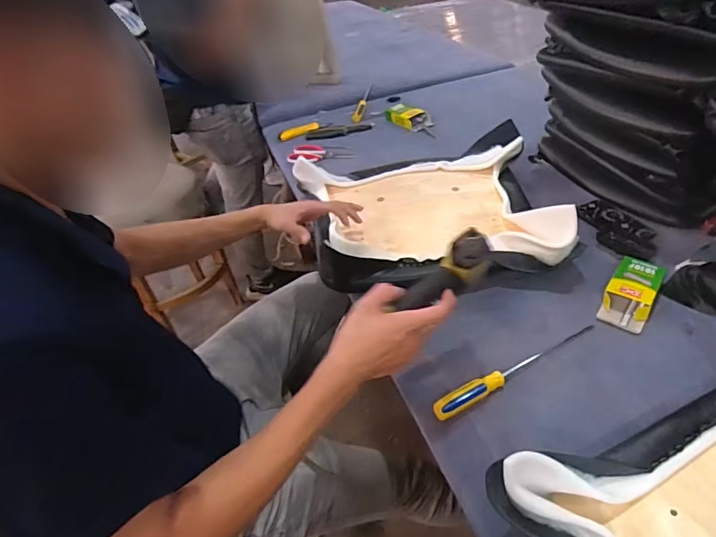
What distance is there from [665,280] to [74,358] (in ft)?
3.005

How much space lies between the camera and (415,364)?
721mm

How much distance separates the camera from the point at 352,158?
142.1 cm

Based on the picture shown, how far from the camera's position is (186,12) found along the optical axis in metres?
1.473

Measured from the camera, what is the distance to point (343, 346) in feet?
1.796

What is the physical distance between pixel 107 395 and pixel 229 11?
139.1 centimetres

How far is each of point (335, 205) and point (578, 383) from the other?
21.01 inches

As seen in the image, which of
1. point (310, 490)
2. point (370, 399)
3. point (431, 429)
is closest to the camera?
point (431, 429)

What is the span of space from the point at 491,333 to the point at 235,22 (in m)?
1.348

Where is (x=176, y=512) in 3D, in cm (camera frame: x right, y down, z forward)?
(-17.5, 24.2, 50.1)

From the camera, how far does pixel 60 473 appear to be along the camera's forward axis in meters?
0.493

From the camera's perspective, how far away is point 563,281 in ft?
2.832

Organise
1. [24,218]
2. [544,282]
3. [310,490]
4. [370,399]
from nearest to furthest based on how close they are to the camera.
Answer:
1. [24,218]
2. [310,490]
3. [544,282]
4. [370,399]

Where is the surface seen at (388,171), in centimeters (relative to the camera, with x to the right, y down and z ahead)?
(8.3, -24.0, 116.9)

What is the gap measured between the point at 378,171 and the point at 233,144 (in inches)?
27.90

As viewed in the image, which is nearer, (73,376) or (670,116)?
(73,376)

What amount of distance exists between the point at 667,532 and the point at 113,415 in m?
0.602

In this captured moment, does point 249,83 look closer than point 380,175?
No

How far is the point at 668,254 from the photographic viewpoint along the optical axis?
0.864 metres

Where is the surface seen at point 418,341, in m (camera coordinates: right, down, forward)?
(0.078, 0.090, 0.581)

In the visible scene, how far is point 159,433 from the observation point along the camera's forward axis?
2.049 feet

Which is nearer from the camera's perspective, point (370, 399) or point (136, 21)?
point (136, 21)

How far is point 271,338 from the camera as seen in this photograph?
99.2 cm
